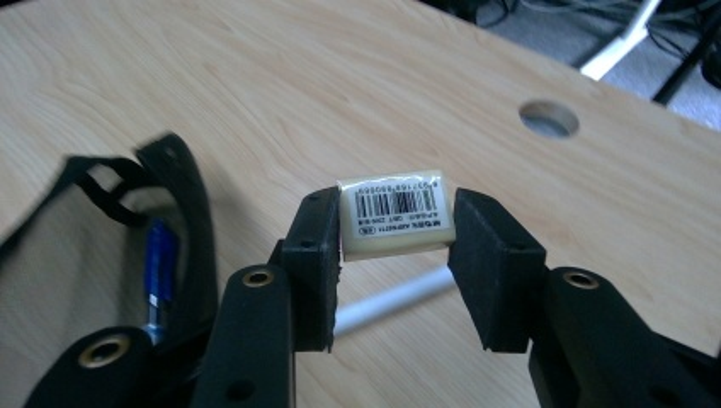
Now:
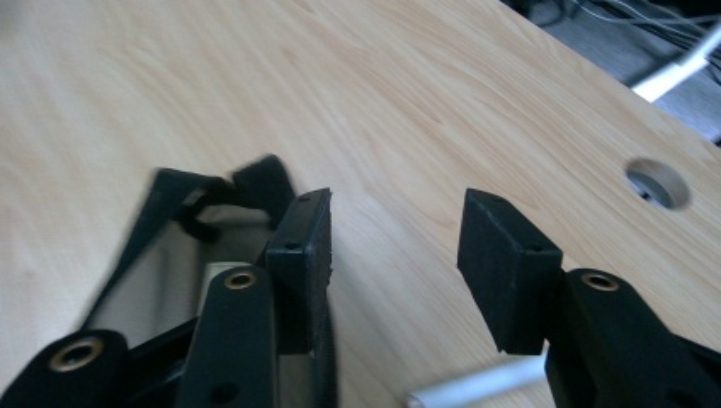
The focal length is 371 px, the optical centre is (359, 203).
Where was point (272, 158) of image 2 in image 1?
[173, 136]
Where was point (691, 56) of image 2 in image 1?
[631, 30]
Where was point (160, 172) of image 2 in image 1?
[69, 161]
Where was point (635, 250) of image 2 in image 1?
[529, 175]
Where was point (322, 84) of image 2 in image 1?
[239, 86]
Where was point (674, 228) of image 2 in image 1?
[564, 152]
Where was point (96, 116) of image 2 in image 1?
[33, 142]
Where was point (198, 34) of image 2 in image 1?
[126, 64]
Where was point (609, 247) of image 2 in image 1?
[505, 176]
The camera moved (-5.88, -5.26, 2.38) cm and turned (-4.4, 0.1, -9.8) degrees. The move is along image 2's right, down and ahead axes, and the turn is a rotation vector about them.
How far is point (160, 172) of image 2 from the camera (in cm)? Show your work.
Match in image 1: (69, 161)
Lens distortion: small
Corrected for the turn = (69, 161) rotated by (4.4, -0.1, 9.8) degrees = (77, 82)
Disparity in y = 82 - 172 = -90 px
Pixels from centre = 82 - 203 = -121 px
Depth = (focal length * move down - pixels from centre * move ahead) / disparity = (371 * (-5.26) - (-121) * 2.38) / (-90) = (-1951.46 - (-287.98)) / (-90) = -1663.48 / (-90) = 18.5 cm
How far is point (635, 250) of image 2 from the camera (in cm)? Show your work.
Match in image 1: (529, 175)
Lens distortion: small
Corrected for the turn = (529, 175) rotated by (4.4, -0.1, 9.8) degrees = (534, 176)
Disparity in x = 534 - 635 = -101 px
Pixels from centre = 534 - 359 = 175 px
Depth = (focal length * move right - pixels from centre * move ahead) / disparity = (371 * (-5.88) - 175 * 2.38) / (-101) = (-2181.48 - 416.5) / (-101) = -2597.98 / (-101) = 25.7 cm
